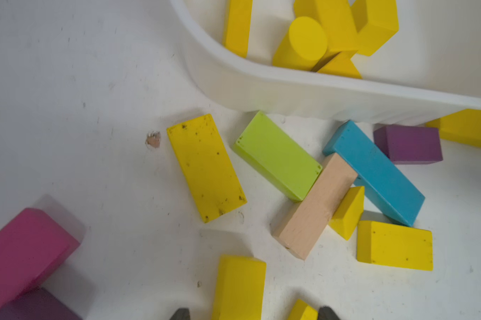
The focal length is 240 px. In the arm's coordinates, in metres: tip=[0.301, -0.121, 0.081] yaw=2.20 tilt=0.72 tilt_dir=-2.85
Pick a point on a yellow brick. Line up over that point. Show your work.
Yellow brick: pixel (238, 303)
Spot straight below the gripper: (211, 277)
Gap right in the image: about 0.015 m
Gap up in the image: about -0.012 m
Image right, in the arm's axes = (cos(yaw), sin(yaw)) = (cos(2.20), sin(2.20)) = (-0.589, 0.808)
Image up, in the arm's axes = (-sin(yaw), cos(yaw)) = (-0.808, -0.589)
Move = gap right * image right + gap up * image up = 0.015 * (-0.589, 0.808) + (-0.012) * (-0.808, -0.589) = (0.001, 0.019) m
Target = tip + move = (0.301, -0.121) + (0.001, 0.019) = (0.302, -0.102) m
Length of the move = sqrt(0.001^2 + 0.019^2) = 0.019 m
Lined up to begin with (within 0.02 m)? 0.019 < 0.02, so yes
